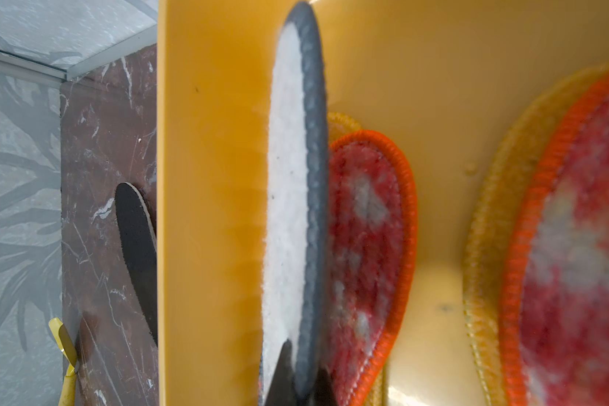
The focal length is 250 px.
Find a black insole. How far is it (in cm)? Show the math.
Location: (138, 244)
Edge pixels: (128, 183), (155, 343)
Apparent size = √((155 − 128)² + (343 − 183)²) = 162 px
Physical size ≈ 17.0 cm
Depth = focal length × physical size / apparent size = 250 × 17.0 / 162 = 26.2 cm
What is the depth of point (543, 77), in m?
0.089
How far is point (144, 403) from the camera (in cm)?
30.6
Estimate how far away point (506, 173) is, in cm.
9.2
